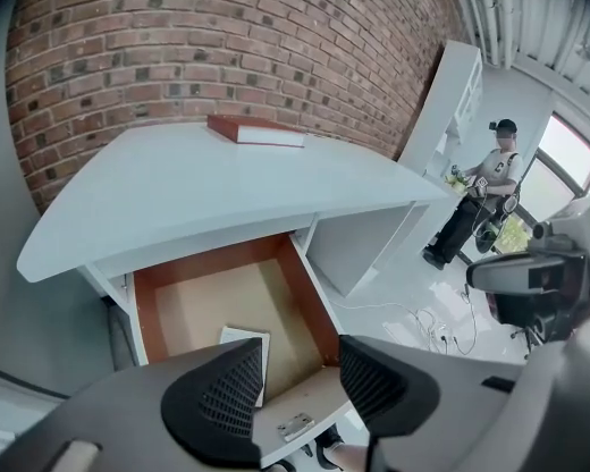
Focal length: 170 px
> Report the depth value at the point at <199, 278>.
320 mm
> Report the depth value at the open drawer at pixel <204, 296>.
304 mm
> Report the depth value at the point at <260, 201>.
156 mm
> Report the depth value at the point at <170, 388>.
38 mm
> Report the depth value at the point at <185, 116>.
470 mm
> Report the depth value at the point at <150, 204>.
119 mm
